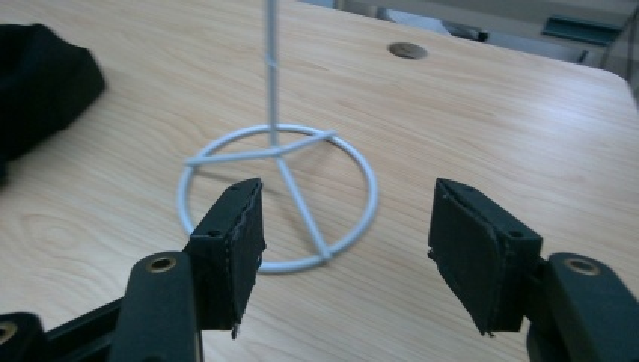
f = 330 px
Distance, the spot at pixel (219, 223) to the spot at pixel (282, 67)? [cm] 31.5 cm
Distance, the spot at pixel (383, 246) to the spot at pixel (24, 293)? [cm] 19.6 cm
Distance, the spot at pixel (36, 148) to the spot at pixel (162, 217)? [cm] 13.0 cm
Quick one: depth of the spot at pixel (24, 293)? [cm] 17.0 cm
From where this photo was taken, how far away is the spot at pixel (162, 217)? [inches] 8.2 in
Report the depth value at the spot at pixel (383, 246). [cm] 20.1 cm
